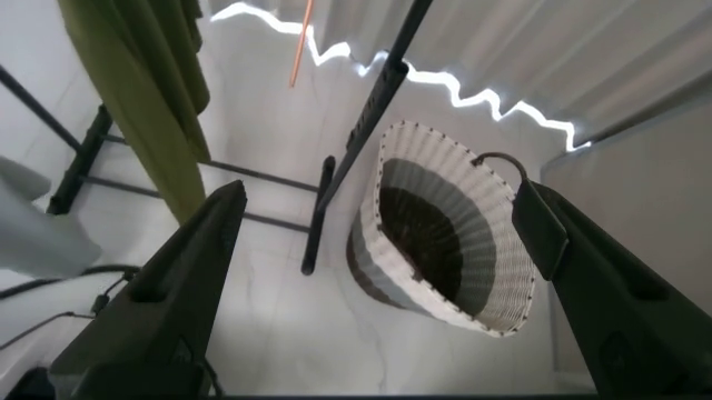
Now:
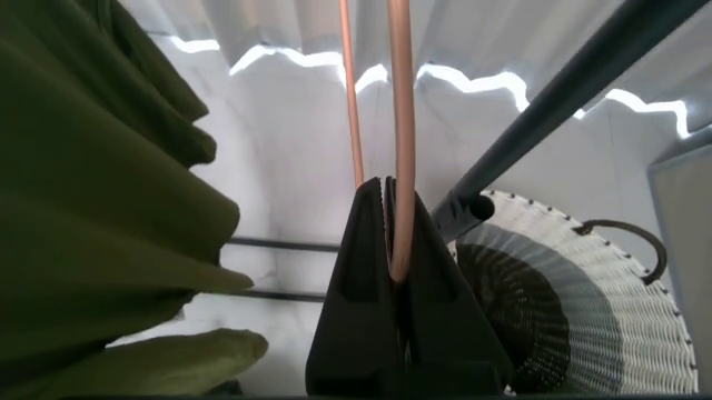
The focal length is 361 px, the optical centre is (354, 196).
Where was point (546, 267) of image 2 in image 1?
[452, 209]
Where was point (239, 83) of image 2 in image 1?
[218, 30]
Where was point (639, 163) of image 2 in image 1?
[536, 164]
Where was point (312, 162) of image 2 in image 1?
[272, 109]
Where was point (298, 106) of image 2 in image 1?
[268, 61]
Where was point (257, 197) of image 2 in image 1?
[219, 126]
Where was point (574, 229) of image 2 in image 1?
[472, 161]
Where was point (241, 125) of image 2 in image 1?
[214, 65]
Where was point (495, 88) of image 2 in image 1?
[436, 82]
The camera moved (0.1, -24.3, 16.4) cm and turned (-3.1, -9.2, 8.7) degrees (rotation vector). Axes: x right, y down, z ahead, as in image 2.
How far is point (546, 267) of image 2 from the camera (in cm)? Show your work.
Same point in image 1: (452, 209)
Lens distortion: small
Corrected for the turn = (452, 209) rotated by (3.1, 9.2, -8.7) degrees = (517, 169)
Parallax in y = 169 - 267 = -98 px
Pixels from centre = 169 - 196 = -27 px
Depth = (focal length · move down - pixels from centre · move ahead) / parallax = (361 · (-24.3) - (-27) · 16.4) / (-98) = (-8772.3 - (-442.8)) / (-98) = -8329.5 / (-98) = 85.0 cm
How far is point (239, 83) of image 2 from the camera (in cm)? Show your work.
Same point in image 1: (218, 30)
Lens distortion: small
Corrected for the turn = (218, 30) rotated by (3.1, 9.2, -8.7) degrees = (254, 33)
Parallax in y = 33 - 83 = -50 px
Pixels from centre = 33 - 196 = -163 px
Depth = (focal length · move down - pixels from centre · move ahead) / parallax = (361 · (-24.3) - (-163) · 16.4) / (-50) = (-8772.3 - (-2673.2)) / (-50) = -6099.1 / (-50) = 122.0 cm
